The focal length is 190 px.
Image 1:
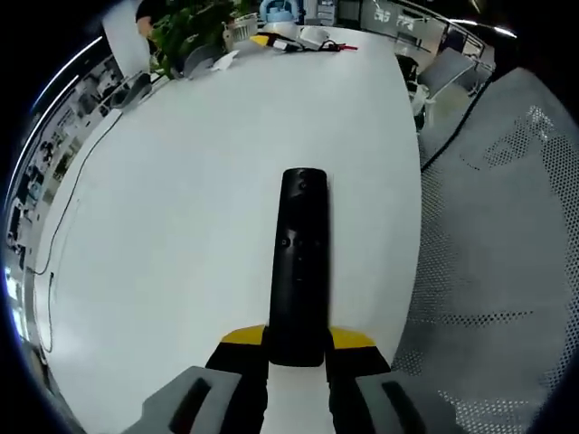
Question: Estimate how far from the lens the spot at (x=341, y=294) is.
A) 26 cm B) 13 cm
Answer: B

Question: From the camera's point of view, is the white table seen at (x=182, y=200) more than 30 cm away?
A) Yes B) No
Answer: B

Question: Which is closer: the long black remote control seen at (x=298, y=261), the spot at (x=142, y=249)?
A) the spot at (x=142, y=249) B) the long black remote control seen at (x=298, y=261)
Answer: B

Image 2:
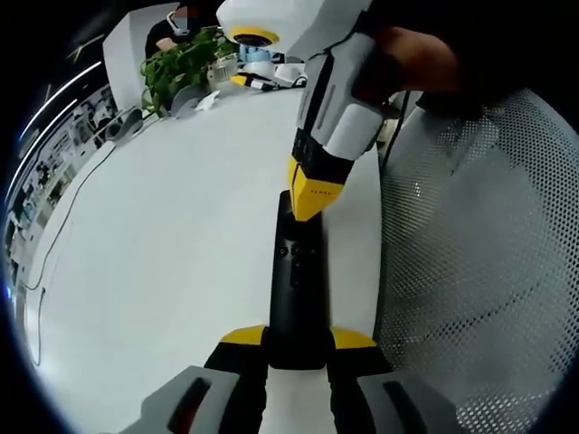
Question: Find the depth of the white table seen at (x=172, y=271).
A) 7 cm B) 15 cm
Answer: B

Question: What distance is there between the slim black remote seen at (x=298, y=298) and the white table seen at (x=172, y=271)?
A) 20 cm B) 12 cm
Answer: B

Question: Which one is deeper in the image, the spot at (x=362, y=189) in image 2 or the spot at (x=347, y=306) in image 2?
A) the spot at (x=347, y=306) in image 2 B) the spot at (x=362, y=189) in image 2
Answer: B

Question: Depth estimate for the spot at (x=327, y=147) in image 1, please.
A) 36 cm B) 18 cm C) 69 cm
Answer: B

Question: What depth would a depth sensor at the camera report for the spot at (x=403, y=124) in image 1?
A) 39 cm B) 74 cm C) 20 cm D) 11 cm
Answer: C

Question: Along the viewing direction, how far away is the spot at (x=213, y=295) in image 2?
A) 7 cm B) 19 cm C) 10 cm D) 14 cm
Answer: D

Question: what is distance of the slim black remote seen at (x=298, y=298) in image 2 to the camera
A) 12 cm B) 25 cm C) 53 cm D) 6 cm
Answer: A

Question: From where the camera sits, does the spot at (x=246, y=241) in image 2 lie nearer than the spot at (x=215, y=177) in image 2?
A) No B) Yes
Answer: B

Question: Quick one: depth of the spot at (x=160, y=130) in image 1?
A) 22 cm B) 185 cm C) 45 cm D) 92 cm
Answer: A

